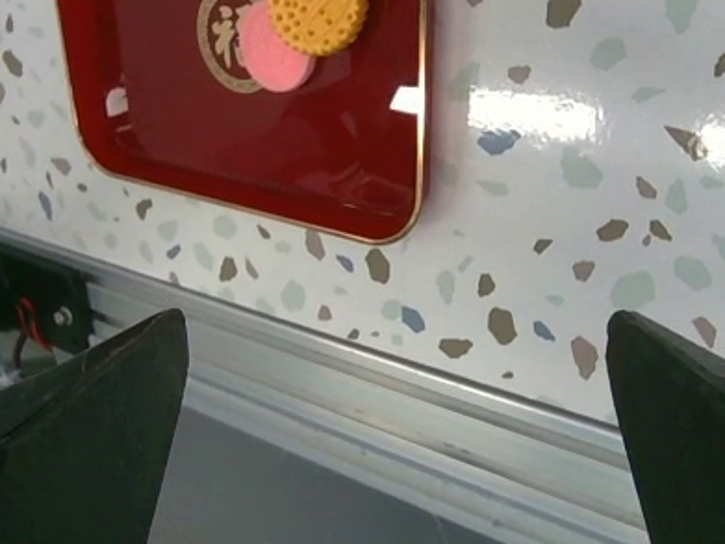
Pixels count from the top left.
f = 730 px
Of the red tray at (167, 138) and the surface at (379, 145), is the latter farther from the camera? no
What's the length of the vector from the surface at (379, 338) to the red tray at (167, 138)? roughly 169 millimetres
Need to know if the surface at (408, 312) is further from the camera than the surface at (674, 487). yes
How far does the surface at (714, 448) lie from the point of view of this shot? 97 millimetres or so.
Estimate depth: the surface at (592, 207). Depth: 295 millimetres.
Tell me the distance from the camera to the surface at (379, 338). The camera is 390 millimetres from the surface at (379, 338).
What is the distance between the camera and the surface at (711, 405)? 98 millimetres, roughly.
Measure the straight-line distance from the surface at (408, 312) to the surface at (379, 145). That's roughly 87 millimetres.
